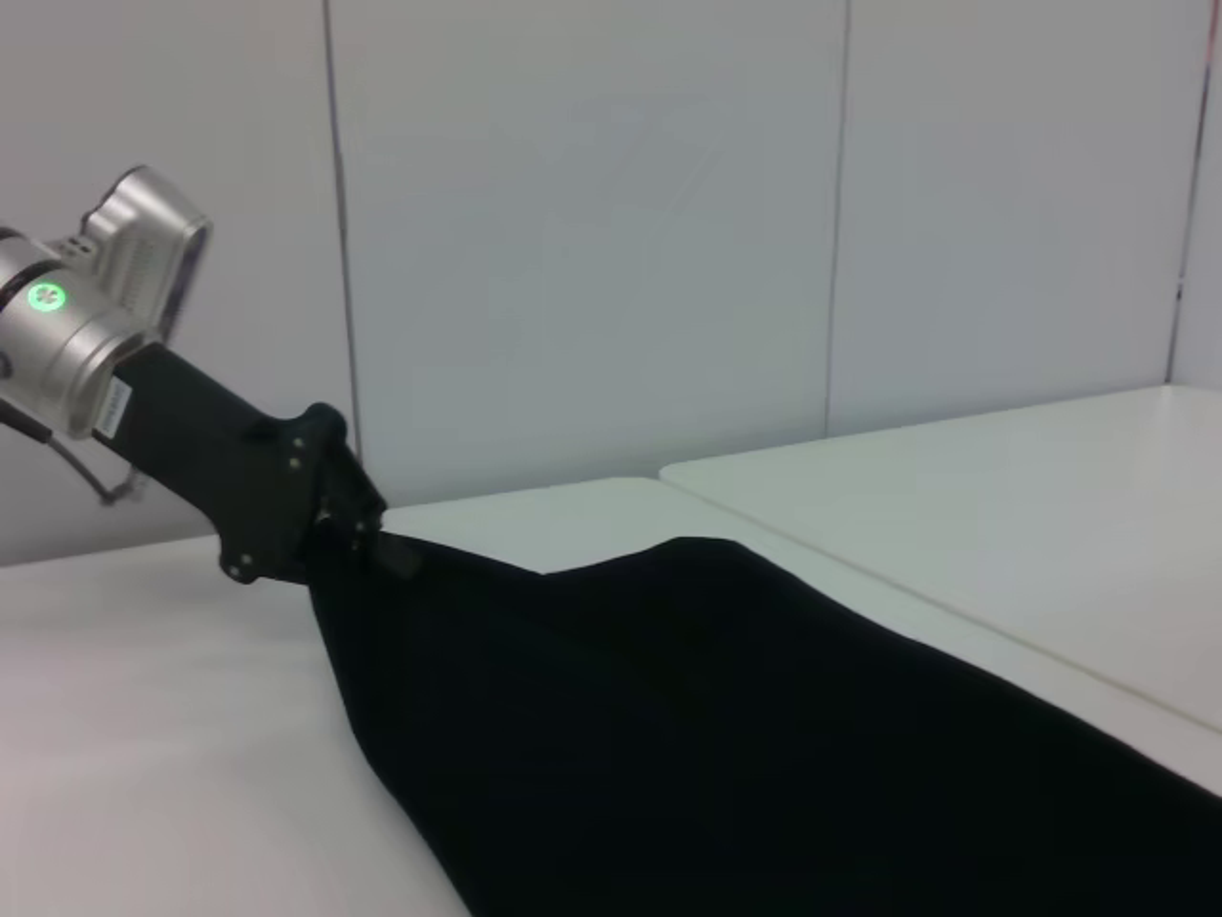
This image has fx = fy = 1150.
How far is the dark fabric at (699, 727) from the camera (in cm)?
45.8
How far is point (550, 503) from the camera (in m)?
0.79
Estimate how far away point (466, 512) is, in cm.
77.1
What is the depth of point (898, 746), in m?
0.45
